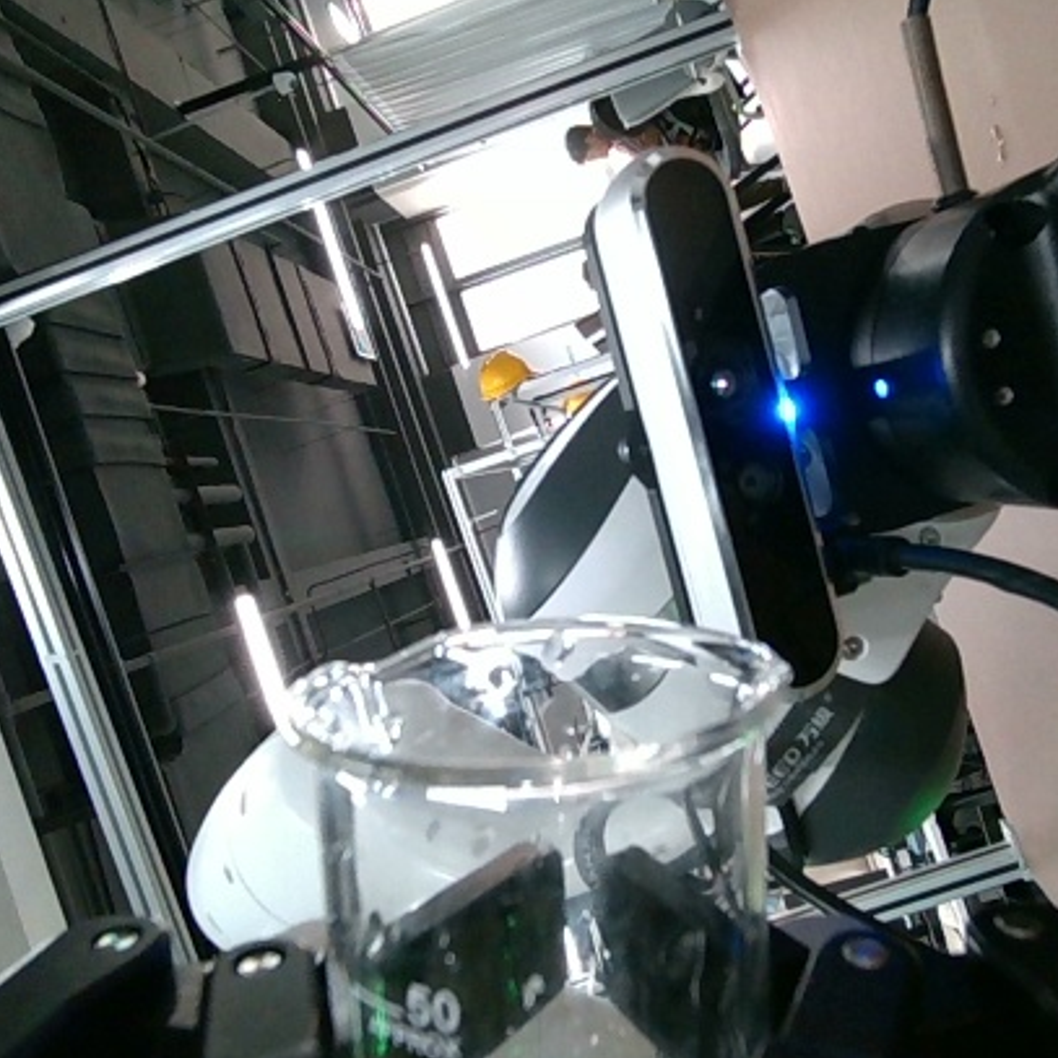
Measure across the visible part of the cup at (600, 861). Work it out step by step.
Real size: about 4.6 cm
Edges: (322, 865), (762, 860)
Apparent size = sqrt((762 - 322)^2 + (865 - 860)^2) = 440 px
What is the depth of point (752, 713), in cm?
10.7
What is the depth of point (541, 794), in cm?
9.4
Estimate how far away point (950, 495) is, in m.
0.258
